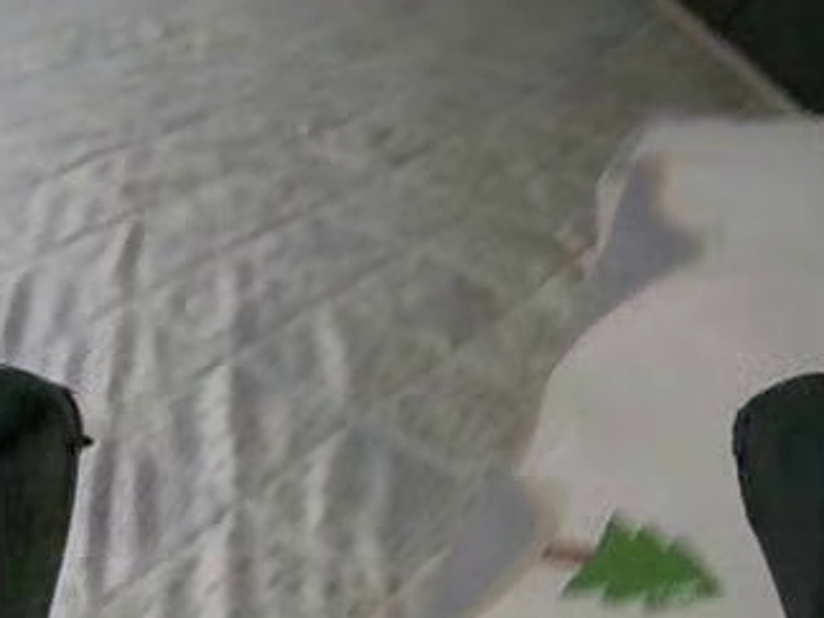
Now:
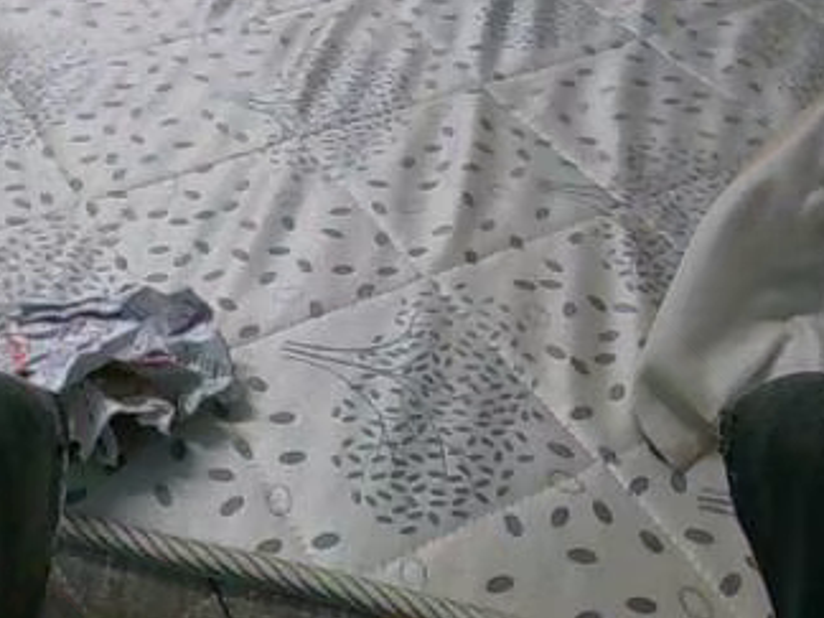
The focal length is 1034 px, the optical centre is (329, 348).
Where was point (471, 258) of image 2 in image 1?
out of view
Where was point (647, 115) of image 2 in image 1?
[253, 608]
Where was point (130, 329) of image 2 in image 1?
out of view
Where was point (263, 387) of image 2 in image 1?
out of view
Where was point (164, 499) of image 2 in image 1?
out of view
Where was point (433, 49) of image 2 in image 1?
hidden
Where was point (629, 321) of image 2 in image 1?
out of view
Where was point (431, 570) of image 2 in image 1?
out of view
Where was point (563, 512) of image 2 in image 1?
out of view
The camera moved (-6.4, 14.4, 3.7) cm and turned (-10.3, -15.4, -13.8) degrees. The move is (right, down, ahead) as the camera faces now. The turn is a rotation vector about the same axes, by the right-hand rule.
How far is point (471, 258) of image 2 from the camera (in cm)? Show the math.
Same point in image 1: out of view, so can't triangulate
Estimated depth ≈ 40.1 cm
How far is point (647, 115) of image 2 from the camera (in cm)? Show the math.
Same point in image 1: (253, 608)
Lens distortion: small
With the camera's turn undone = (253, 608) rotated by (10.3, 15.4, 13.8) degrees = (493, 427)
Parallax in y = 427 − 115 = 312 px
Pixels from centre = 427 − 348 = 79 px
Depth = (focal length × move down − pixels from centre × move ahead) / parallax = (1034 × 14.4 − 79 × 3.7) / 312 = (14889.6 − 292.3) / 312 = 14597.3 / 312 = 46.8 cm
